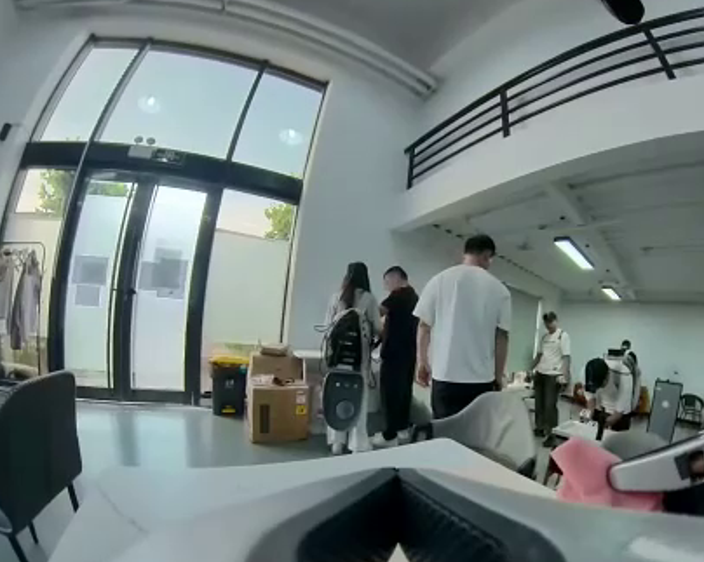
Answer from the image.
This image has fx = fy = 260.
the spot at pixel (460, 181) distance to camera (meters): 2.38
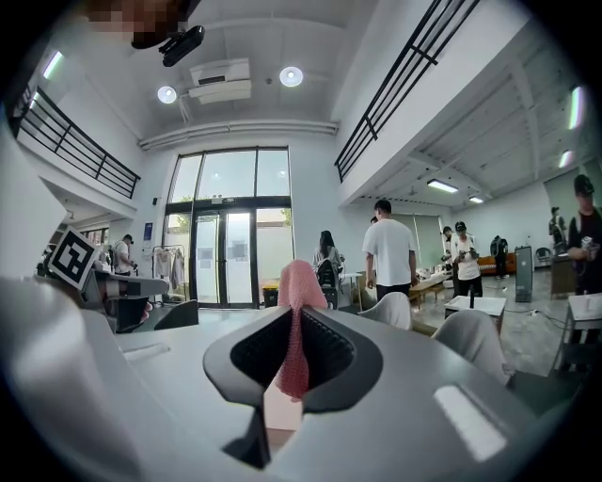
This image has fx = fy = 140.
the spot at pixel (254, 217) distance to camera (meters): 3.27
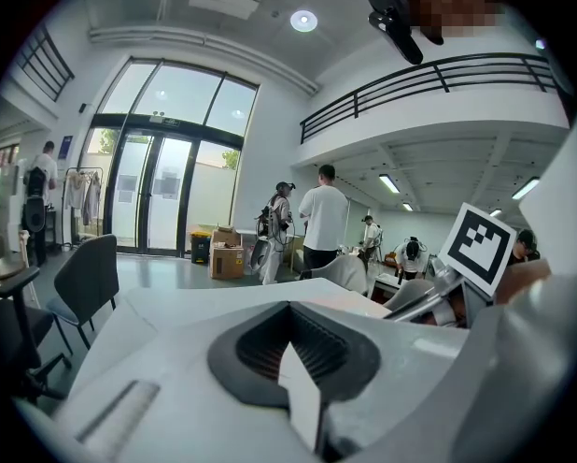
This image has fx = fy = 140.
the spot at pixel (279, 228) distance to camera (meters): 1.87
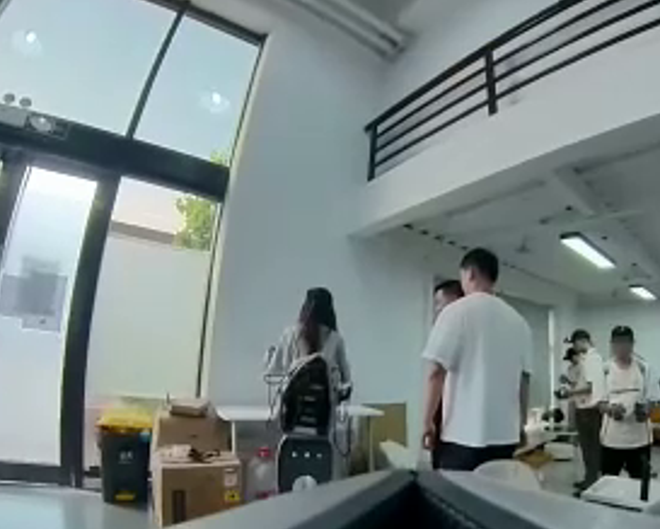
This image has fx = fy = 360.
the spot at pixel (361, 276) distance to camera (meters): 3.43
